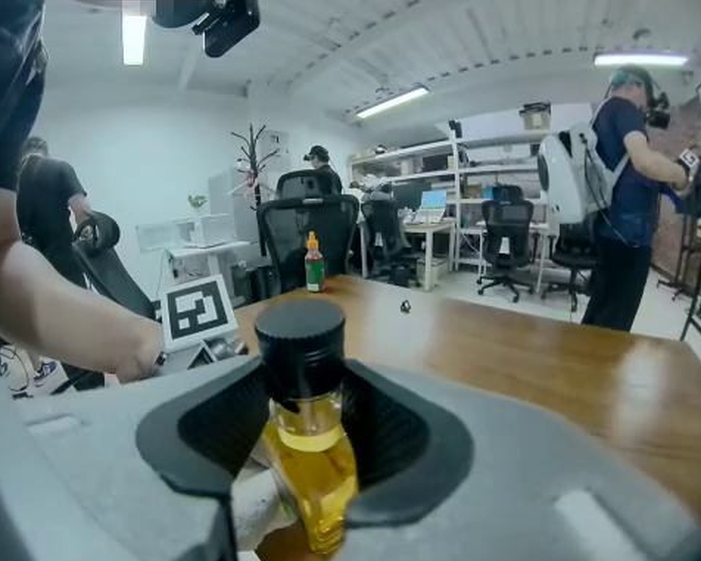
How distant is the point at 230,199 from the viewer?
6.460ft

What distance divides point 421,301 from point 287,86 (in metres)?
3.71

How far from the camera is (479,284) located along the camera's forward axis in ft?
8.74

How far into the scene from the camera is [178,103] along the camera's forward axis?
5.661 feet

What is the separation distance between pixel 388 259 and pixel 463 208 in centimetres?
169.8

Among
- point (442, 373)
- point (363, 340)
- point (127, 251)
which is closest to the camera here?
point (442, 373)

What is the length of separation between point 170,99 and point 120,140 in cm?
83.8

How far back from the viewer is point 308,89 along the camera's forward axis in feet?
8.76

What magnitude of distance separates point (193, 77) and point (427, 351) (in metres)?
3.73

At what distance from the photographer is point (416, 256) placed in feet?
9.15

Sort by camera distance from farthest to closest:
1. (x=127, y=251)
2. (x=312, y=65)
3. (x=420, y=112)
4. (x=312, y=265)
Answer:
(x=420, y=112), (x=312, y=65), (x=127, y=251), (x=312, y=265)

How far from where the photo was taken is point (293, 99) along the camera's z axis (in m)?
2.77

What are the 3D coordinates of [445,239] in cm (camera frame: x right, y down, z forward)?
(144.0, -58.8, 329.0)

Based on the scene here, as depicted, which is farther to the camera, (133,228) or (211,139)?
(211,139)

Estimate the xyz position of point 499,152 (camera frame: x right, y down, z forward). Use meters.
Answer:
(2.407, -1.865, 2.906)

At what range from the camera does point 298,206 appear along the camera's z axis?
3.167 ft

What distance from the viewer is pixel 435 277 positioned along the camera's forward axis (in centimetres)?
279.9

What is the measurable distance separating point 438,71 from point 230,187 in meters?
3.37

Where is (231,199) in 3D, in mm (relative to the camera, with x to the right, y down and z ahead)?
(-1191, -813, 1948)

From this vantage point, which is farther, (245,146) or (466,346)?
(245,146)

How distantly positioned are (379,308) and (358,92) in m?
3.98

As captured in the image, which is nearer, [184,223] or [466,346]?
[466,346]

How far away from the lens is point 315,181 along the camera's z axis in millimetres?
965
